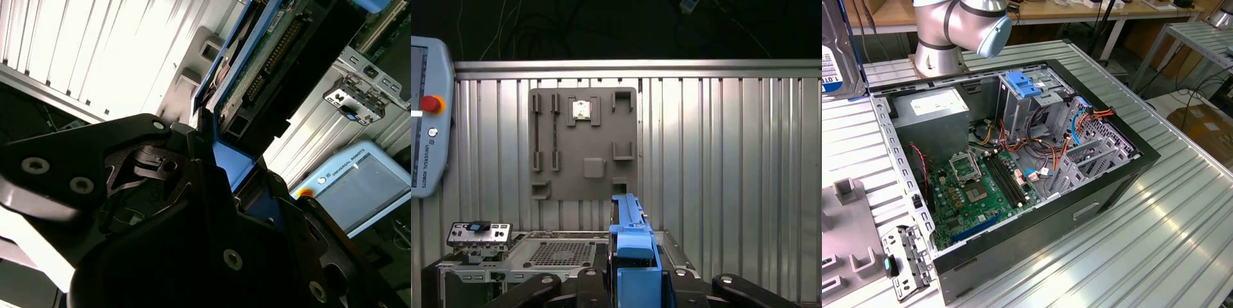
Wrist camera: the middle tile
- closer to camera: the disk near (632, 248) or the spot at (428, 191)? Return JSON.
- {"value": "disk near (632, 248)"}
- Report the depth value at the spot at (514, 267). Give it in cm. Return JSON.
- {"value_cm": 33.6}
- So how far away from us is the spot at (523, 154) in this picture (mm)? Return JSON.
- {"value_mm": 503}
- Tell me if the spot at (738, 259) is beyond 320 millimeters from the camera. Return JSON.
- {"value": true}
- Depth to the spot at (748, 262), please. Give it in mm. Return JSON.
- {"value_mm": 511}
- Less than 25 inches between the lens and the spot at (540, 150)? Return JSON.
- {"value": true}
